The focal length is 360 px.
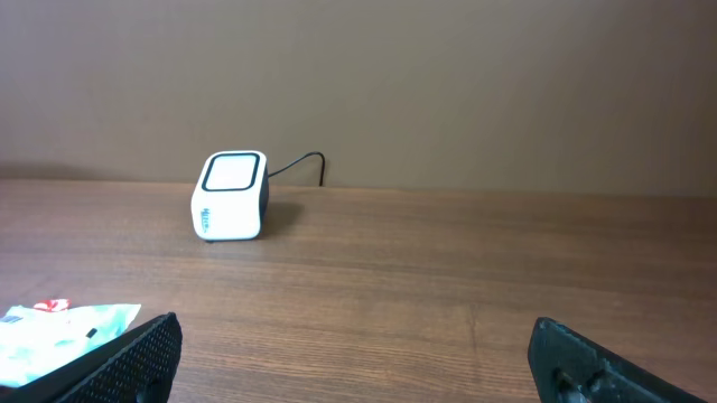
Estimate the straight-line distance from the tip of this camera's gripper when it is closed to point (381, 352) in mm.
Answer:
243

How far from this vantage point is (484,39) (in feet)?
1.687

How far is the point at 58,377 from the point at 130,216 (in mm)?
579

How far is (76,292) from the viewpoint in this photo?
39.7cm

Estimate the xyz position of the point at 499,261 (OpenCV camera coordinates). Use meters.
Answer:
(0.172, 0.073, 0.433)

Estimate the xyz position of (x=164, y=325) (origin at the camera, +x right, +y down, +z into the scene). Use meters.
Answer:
(-0.046, 0.030, 0.087)

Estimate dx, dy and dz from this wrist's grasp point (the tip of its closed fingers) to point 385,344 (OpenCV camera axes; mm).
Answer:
(28, 94, 229)

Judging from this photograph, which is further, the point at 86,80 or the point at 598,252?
the point at 86,80

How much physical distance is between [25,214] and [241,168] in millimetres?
377

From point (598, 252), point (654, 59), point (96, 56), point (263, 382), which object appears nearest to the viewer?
point (263, 382)

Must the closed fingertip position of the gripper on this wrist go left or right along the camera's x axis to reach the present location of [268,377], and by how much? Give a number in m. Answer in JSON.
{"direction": "left", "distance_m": 0.071}

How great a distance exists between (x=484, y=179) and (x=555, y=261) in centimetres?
20.9

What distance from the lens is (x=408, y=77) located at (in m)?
0.550

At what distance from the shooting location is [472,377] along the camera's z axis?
0.956 feet

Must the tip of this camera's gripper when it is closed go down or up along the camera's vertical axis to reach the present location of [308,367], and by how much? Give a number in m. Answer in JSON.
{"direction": "down", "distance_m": 0.105}

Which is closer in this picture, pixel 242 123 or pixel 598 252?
pixel 598 252

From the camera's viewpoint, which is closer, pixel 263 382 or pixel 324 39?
pixel 263 382

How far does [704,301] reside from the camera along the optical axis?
1.200 ft

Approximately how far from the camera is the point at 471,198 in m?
0.590

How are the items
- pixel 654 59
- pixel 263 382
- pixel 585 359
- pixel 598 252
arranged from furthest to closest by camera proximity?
pixel 654 59, pixel 598 252, pixel 263 382, pixel 585 359

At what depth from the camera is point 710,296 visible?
0.372 metres

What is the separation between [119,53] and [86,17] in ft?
0.213

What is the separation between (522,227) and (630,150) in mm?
234

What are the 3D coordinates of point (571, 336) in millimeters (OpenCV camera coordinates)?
(47, 30, 78)

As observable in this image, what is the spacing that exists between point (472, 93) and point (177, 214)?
1.605 feet

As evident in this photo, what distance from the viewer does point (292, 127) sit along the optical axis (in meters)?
0.607

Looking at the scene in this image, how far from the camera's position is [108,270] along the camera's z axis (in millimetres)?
433
